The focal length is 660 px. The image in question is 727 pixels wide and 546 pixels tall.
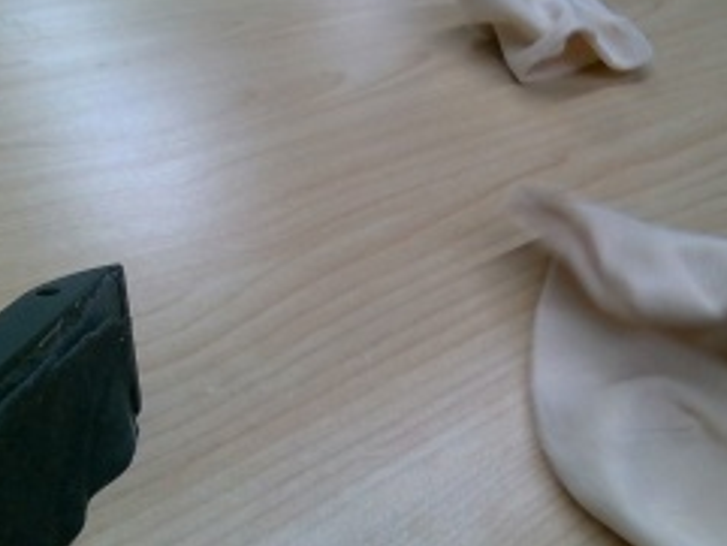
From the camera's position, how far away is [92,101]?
0.850 feet

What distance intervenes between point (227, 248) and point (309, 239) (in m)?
0.03

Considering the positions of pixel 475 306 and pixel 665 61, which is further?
pixel 665 61

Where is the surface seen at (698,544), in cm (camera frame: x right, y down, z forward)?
(7.7, 6.3, 14.7)

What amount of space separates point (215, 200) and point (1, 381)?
16.2 cm

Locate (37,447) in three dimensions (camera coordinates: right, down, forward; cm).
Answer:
(-3.4, 1.8, 6.8)

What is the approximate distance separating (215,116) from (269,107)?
2.3 cm

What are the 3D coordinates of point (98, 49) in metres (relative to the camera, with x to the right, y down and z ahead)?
(-0.115, -0.097, 0.287)

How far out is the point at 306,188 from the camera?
232 millimetres

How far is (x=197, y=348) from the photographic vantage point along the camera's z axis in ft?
0.58

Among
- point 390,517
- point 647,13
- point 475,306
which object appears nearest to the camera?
point 390,517

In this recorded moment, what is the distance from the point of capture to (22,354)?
69 millimetres

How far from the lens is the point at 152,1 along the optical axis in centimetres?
32.6

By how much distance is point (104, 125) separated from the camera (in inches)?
9.75

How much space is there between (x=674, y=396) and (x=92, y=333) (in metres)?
0.16

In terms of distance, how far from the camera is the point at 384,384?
0.17m

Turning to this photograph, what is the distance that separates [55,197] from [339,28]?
171mm

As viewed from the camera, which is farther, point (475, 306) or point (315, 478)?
point (475, 306)

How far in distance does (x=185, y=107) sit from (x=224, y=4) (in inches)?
3.90

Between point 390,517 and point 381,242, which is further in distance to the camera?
point 381,242

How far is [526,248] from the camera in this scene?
22.1 cm

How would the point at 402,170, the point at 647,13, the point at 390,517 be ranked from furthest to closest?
the point at 647,13
the point at 402,170
the point at 390,517

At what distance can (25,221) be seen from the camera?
207 mm
